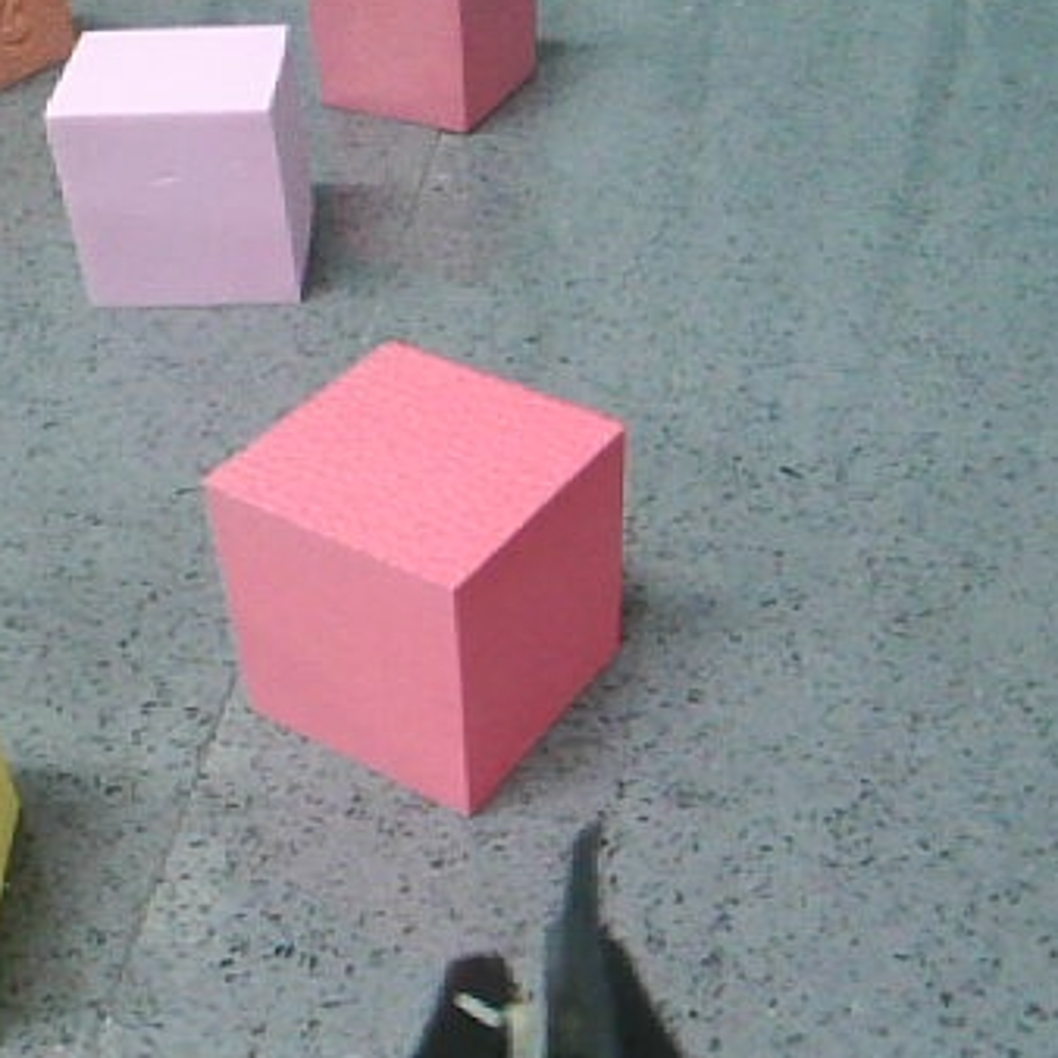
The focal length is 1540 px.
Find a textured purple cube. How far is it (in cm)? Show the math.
Position in the image: (179, 136)
Edge pixels: (175, 28), (185, 304)
Apparent size = sqrt((185 - 175)^2 + (304 - 28)^2) = 276 px
Physical size: about 8.1 cm
Distance from the camera = focal length * physical size / apparent size = 1540 * 8.1 / 276 = 45.2 cm
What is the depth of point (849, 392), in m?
0.42
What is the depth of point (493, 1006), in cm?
10.2
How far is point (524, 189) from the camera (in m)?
0.52
